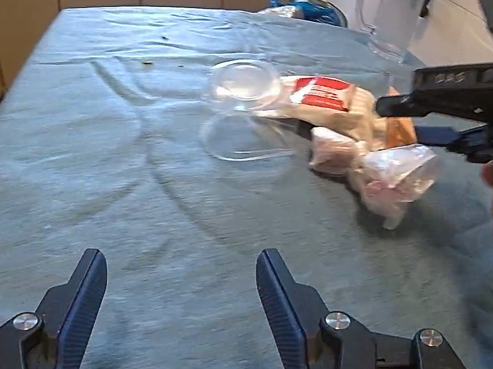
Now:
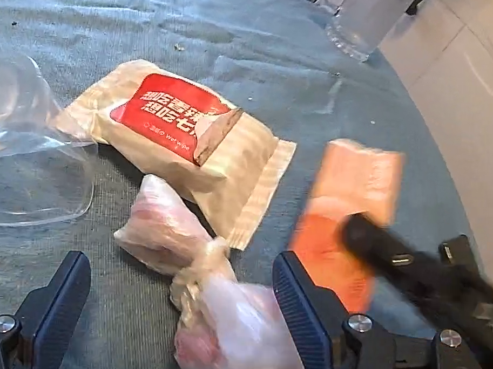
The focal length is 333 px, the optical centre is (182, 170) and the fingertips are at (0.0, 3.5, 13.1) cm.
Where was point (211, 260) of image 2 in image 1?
[362, 150]
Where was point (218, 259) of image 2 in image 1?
[366, 149]
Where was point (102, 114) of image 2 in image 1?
[282, 101]
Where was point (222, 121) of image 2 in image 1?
[349, 92]
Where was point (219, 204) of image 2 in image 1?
[363, 131]
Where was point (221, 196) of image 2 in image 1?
[363, 126]
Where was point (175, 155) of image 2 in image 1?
[333, 109]
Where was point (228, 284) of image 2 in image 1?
[376, 152]
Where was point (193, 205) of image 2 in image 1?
[346, 134]
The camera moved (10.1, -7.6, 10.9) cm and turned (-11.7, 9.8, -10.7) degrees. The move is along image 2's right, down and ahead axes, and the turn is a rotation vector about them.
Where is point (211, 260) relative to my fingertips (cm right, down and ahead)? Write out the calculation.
Same point in image 1: (362, 150)
Lens distortion: noticeable, but triangulation still works here
Without the rotation = (362, 150) rotated by (11.7, -9.8, 10.7) degrees = (304, 112)
Parallax in y = 112 - 260 = -148 px
Pixels from centre = 112 - 170 = -58 px
Depth = (focal length * move down - pixels from centre * move ahead) / parallax = (333 * (-7.6) - (-58) * 10.9) / (-148) = (-2530.8 - (-632.2)) / (-148) = -1898.6 / (-148) = 12.8 cm
Right of the camera = (x - centre x) * depth / focal length = (211 - 182) * 12.8 / 333 = 1.1 cm
Down from the camera = (y - centre y) * depth / focal length = (260 - 170) * 12.8 / 333 = 3.5 cm
Offset = (right, down, depth) - fingertips = (1.1, 3.5, 12.8) - (0.0, 3.5, 13.1) = (1.1, 0.0, -0.3) cm
If I closed now, would that point be between the fingertips? yes
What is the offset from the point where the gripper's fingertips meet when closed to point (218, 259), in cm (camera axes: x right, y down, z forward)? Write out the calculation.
Same point in image 1: (366, 149)
Lens distortion: noticeable, but triangulation still works here
Without the rotation = (366, 149) rotated by (11.7, -9.8, 10.7) degrees = (308, 112)
Parallax in y = 112 - 259 = -147 px
Pixels from centre = 112 - 170 = -58 px
Depth = (focal length * move down - pixels from centre * move ahead) / parallax = (333 * (-7.6) - (-58) * 10.9) / (-147) = (-2530.8 - (-632.2)) / (-147) = -1898.6 / (-147) = 12.9 cm
Right of the camera: about 1.4 cm
Down from the camera: about 3.6 cm
Offset = (right, down, depth) - fingertips = (1.4, 3.6, 12.9) - (0.0, 3.5, 13.1) = (1.4, 0.1, -0.2) cm
If I closed now, would that point be between the fingertips? yes
